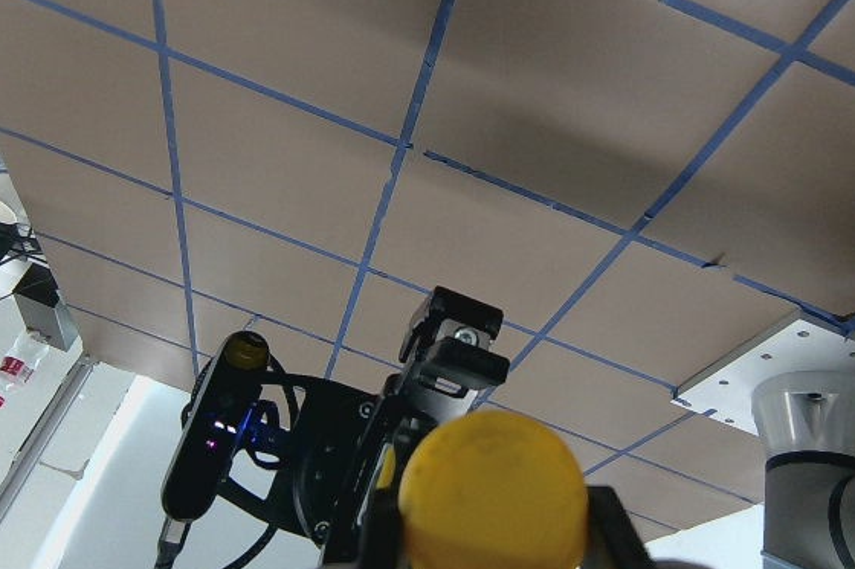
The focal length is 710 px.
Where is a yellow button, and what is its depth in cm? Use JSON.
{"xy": [492, 488], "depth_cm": 14.1}
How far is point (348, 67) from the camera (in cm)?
61.8
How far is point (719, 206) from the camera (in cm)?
63.7
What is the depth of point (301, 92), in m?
0.659
